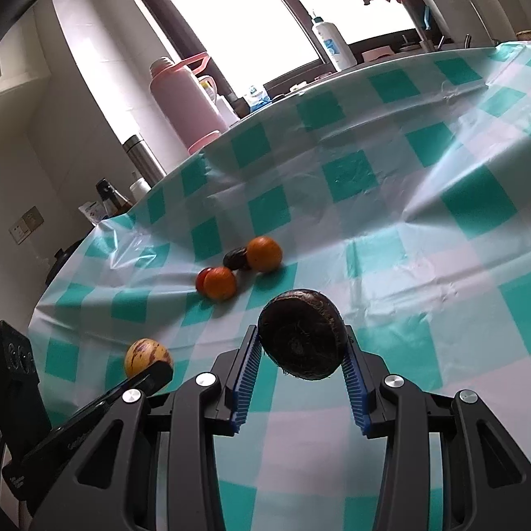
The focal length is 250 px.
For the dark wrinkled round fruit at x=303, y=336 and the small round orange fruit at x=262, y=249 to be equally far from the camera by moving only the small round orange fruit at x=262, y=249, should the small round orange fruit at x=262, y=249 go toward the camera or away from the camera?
Toward the camera.
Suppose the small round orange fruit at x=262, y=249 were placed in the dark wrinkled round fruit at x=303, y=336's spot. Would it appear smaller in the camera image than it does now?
No.
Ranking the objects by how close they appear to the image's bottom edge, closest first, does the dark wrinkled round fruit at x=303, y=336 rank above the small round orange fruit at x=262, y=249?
Yes.
